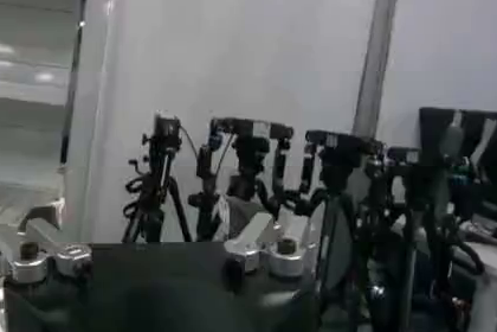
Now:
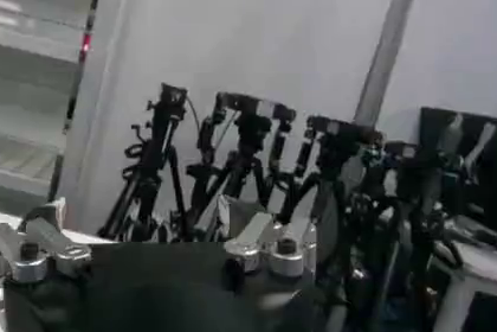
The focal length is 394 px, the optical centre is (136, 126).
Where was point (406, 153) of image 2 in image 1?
[410, 158]
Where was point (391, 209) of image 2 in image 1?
[403, 217]
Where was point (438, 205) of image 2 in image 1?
[450, 208]
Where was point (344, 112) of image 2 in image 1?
[341, 124]
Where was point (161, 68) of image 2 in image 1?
[152, 99]
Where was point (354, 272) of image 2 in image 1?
[373, 287]
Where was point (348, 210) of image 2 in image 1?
[359, 224]
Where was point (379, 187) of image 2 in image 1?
[387, 196]
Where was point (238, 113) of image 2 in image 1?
[234, 136]
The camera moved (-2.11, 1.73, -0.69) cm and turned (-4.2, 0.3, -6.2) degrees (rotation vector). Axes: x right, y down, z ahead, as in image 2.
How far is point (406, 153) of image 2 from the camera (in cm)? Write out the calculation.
Match in image 1: (410, 158)
Lens distortion: small
With the camera's turn undone = (410, 158) rotated by (4.2, -0.3, 6.2) degrees = (402, 158)
Shift in y = 158 - 153 = 5 px, too small to triangulate
Estimated depth ≈ 120.5 cm
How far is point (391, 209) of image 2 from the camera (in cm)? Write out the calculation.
Match in image 1: (403, 217)
Lens distortion: small
With the camera's turn undone = (403, 217) rotated by (4.2, -0.3, 6.2) degrees = (386, 214)
Shift in x = 386 - 391 = -5 px, too small to triangulate
Estimated depth ≈ 117.3 cm
